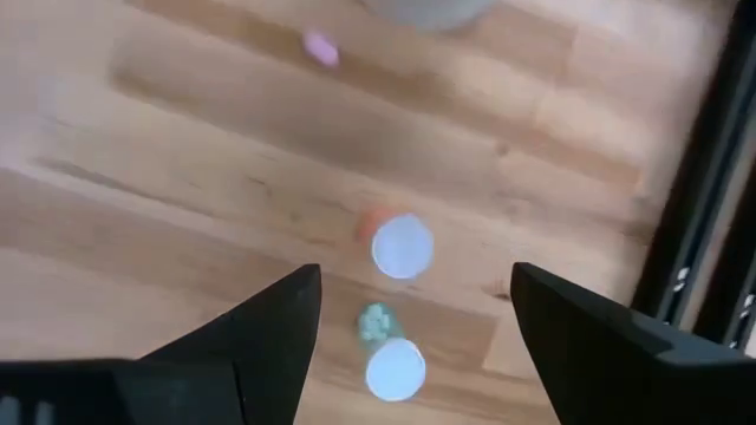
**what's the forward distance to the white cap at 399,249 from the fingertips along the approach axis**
0.088 metres

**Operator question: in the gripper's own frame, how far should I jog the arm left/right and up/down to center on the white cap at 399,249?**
left: 0.003 metres / down: 0.035 metres

